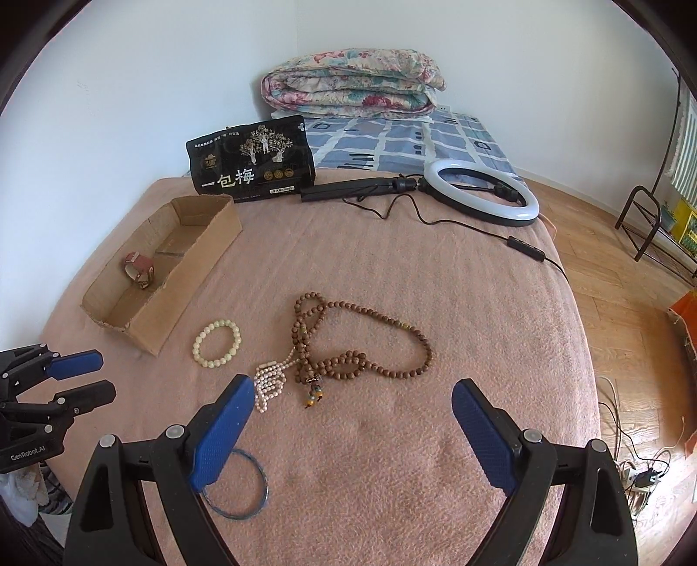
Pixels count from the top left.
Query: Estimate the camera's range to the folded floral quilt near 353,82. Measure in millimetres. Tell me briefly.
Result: The folded floral quilt near 353,82 sits about 794 mm away.
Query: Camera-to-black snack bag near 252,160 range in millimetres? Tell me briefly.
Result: Maybe 415 mm.
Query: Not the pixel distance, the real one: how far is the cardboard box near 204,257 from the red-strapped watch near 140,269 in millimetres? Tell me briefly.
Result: 116 mm or so.
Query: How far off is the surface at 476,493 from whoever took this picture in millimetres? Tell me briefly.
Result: That's 170 mm.
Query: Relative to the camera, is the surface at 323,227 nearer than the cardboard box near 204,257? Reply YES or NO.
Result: NO
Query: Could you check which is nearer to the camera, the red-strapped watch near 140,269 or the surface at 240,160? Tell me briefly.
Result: the red-strapped watch near 140,269
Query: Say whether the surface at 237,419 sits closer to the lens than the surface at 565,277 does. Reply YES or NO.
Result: YES
